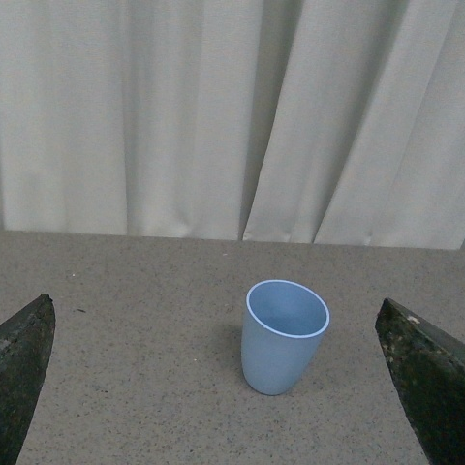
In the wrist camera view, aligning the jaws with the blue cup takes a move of 0.108 meters to the right and 0.213 meters down.
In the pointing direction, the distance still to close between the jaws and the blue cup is 0.240 meters.
